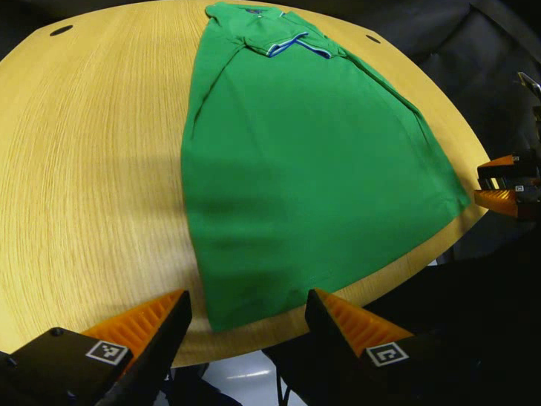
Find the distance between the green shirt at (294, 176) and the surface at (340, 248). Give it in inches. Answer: Around 3.0 inches
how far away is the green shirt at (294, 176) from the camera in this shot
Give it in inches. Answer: Around 7.6 inches
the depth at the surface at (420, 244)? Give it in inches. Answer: Around 8.4 inches
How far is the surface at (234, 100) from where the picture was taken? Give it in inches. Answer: Around 8.2 inches
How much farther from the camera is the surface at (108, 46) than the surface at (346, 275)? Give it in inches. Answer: Around 1.2 inches
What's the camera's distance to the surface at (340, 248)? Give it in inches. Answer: Around 7.2 inches
